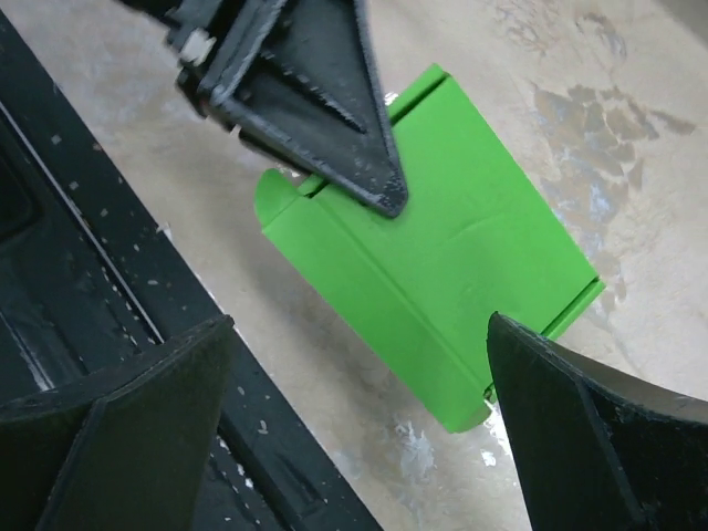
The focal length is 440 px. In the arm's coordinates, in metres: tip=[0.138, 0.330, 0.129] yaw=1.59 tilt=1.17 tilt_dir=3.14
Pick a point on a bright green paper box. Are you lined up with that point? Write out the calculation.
Bright green paper box: at (476, 248)
Going straight down, the gripper lands at: (351, 358)
Error right in the image ≈ 0.054 m
Error up in the image ≈ 0.041 m
Image right, in the arm's axes = (cos(yaw), sin(yaw)) = (cos(1.59), sin(1.59)) = (-0.019, 1.000)
Image up, in the arm's axes = (-sin(yaw), cos(yaw)) = (-1.000, -0.019)
Move = error right × image right + error up × image up = 0.054 × (-0.019, 1.000) + 0.041 × (-1.000, -0.019) = (-0.042, 0.053) m
Target = tip + move = (0.138, 0.330) + (-0.042, 0.053) = (0.096, 0.383) m
Distance to move = √((-0.042)² + 0.053²) = 0.068 m
Lined up (within 0.02 m)? 0.068 ≥ 0.02, so no
